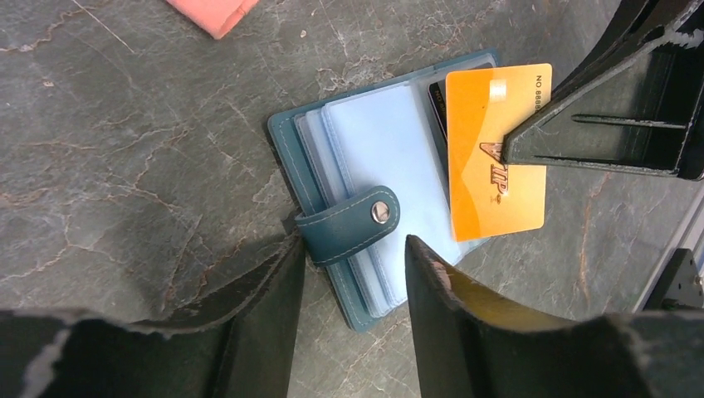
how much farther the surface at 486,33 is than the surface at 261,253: 80 millimeters
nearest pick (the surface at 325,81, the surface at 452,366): The surface at 452,366
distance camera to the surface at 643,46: 159 millimeters
